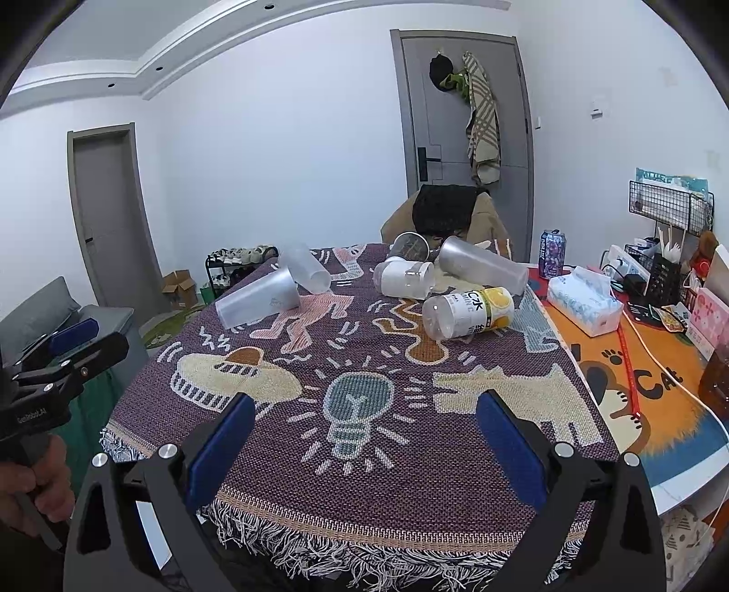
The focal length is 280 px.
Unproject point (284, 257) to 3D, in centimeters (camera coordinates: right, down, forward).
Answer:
(-19.4, -13.2, 65.4)

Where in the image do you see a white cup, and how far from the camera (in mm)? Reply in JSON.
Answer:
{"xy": [405, 279], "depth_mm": 495}

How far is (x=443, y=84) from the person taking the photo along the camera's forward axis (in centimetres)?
130.6

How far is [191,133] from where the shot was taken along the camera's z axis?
1725 mm

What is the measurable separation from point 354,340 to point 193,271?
2654 millimetres

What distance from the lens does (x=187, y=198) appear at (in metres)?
2.035

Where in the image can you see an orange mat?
(656, 386)

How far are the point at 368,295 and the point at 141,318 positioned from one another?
2.807m

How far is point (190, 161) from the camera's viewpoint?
1855 mm

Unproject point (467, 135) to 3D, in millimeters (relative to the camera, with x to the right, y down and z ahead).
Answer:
(683, -1170, 1497)

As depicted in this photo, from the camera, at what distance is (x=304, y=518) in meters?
0.187

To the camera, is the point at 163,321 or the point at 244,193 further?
the point at 163,321

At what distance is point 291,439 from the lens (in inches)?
10.54

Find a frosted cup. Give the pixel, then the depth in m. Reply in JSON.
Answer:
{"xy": [258, 297], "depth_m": 0.488}

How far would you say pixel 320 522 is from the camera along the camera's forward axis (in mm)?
184

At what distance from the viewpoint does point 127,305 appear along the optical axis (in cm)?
198.9

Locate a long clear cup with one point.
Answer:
(483,263)

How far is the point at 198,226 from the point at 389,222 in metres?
1.903

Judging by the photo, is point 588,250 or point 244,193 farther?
point 244,193

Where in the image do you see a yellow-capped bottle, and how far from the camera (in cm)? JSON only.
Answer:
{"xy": [469, 311], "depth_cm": 36.7}

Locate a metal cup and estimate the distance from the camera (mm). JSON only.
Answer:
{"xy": [410, 246], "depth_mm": 602}

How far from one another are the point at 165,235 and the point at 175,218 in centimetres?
25.7

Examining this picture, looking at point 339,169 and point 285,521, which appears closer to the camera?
point 285,521
